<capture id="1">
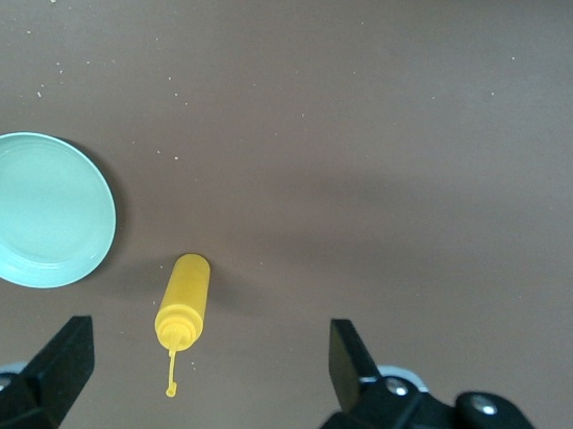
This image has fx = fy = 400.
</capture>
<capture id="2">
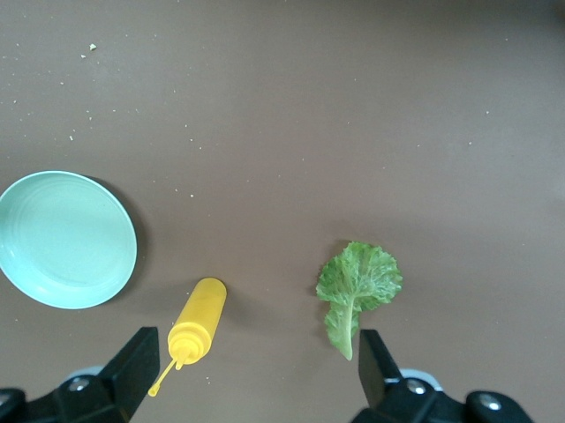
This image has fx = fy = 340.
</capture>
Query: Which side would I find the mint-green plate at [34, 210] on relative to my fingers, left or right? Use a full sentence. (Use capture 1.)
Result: Relative to my fingers, the mint-green plate at [34, 210] is on my left.
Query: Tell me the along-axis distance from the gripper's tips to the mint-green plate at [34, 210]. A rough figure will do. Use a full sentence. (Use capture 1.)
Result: Depth-wise, along the approach, the mint-green plate at [34, 210] lies in front of the fingers by 35 cm.
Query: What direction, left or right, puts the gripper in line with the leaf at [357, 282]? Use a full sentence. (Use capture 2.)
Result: The side of the gripper that the leaf at [357, 282] is on is the right.
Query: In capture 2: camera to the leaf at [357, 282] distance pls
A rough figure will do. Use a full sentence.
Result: Measured from the camera, the leaf at [357, 282] is 49 cm away.
